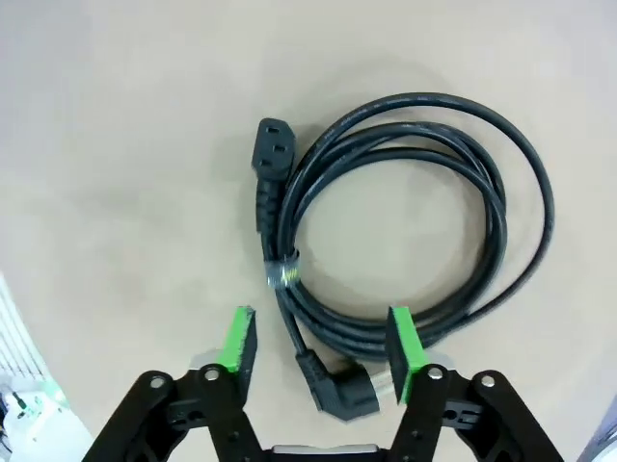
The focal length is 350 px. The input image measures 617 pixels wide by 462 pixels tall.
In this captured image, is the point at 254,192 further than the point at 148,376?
Yes

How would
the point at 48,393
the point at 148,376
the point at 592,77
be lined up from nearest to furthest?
the point at 148,376 < the point at 592,77 < the point at 48,393

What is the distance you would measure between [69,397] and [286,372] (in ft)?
0.703

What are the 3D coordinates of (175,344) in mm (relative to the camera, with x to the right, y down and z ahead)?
(-92, 73, 219)

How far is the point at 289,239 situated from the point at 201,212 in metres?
0.054

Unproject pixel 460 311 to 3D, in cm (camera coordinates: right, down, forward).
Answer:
(9.2, 4.5, 19.7)

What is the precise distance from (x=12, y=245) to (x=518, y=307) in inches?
14.78

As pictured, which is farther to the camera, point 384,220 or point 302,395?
point 302,395

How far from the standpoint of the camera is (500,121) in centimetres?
14.1

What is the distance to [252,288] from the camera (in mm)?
205

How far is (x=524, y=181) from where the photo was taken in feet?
0.605

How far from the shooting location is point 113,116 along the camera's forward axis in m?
0.167

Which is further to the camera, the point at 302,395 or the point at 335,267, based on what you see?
the point at 302,395

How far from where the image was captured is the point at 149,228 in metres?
0.191

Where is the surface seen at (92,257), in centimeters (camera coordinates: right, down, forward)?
(-14.2, 1.3, 19.7)

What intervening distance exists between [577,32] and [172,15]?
0.249 meters

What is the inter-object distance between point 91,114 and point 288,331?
0.175m

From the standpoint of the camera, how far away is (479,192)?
187 mm

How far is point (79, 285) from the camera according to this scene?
0.203 m

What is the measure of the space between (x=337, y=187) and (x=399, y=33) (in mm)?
90

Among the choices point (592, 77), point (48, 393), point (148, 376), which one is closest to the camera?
point (148, 376)

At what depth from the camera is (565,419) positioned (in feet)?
0.892

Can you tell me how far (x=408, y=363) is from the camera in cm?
10.5
